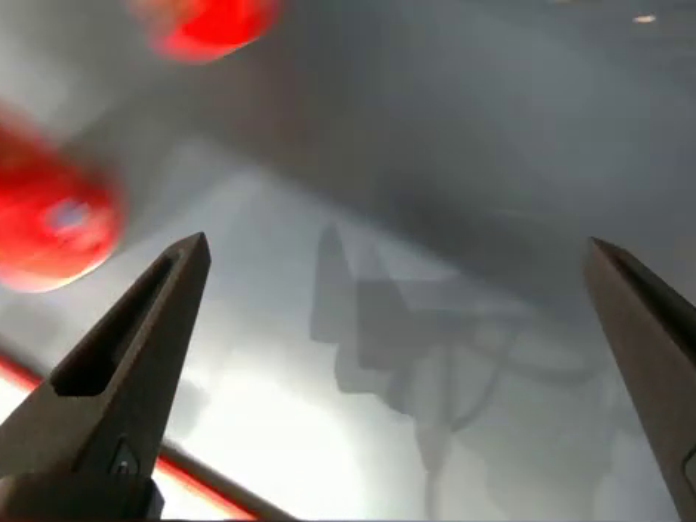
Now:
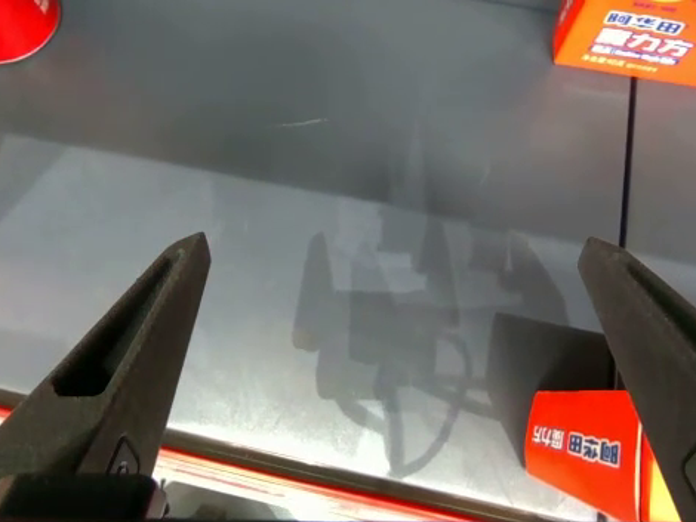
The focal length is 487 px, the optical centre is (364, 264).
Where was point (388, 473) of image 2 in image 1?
out of view
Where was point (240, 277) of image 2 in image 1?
[396, 358]
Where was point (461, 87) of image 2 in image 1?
[684, 201]
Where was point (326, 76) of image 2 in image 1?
[534, 147]
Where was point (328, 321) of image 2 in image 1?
[480, 434]
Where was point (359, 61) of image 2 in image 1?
[574, 139]
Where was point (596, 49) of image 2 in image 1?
out of view
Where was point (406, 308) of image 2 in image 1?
[568, 443]
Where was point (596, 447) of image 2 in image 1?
out of view
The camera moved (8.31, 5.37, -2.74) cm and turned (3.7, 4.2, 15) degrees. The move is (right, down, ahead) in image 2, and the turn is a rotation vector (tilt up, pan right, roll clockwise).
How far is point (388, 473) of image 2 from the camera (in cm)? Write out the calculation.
Match in image 1: out of view, so can't triangulate
Depth ~ 24.6 cm
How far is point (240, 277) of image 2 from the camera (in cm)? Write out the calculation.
Match in image 1: (396, 358)
Lens distortion: small
Without the rotation = (396, 358) rotated by (-3.7, -4.2, -15) degrees = (388, 383)
Disparity in x = 388 - 240 = 148 px
Pixels from centre = 388 - 364 = 24 px
Depth = (focal length * move right - pixels from centre * move ahead) / disparity = (487 * 8.31 - 24 * (-2.74)) / 148 = (4046.97 - (-65.76)) / 148 = 4112.73 / 148 = 27.8 cm
